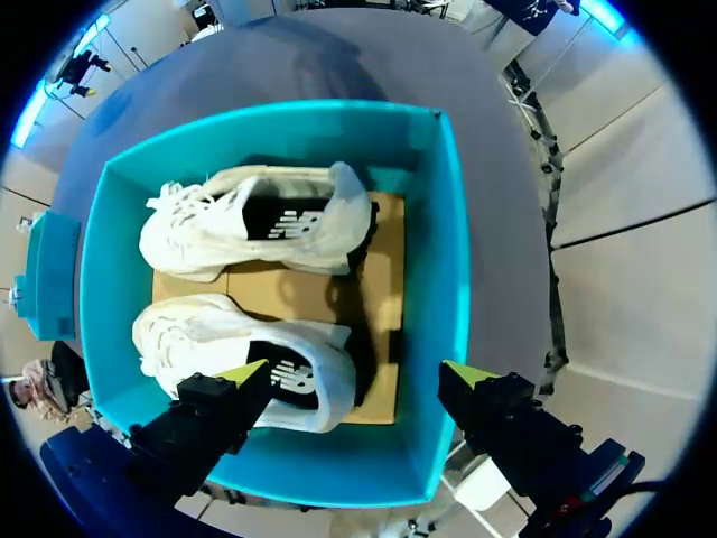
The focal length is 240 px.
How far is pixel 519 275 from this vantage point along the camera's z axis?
27.4 cm

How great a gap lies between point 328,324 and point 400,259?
0.107 meters

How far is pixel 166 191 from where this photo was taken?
178mm

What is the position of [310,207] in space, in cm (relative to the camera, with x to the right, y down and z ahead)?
(-4.6, -6.6, 22.7)

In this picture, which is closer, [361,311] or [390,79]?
[361,311]

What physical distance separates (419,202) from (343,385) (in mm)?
172

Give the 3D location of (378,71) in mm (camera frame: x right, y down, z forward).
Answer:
(38, -358, 302)

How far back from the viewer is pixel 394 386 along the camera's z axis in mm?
251

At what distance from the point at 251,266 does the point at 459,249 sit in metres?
0.229

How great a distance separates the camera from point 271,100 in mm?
291

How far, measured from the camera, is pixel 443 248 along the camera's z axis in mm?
154

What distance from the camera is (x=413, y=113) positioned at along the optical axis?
0.140 meters

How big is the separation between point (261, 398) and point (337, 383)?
74 mm

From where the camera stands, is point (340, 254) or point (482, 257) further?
point (482, 257)

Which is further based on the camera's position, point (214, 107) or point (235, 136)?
point (214, 107)

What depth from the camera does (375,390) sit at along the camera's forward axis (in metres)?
0.250

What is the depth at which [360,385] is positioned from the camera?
9.86 inches
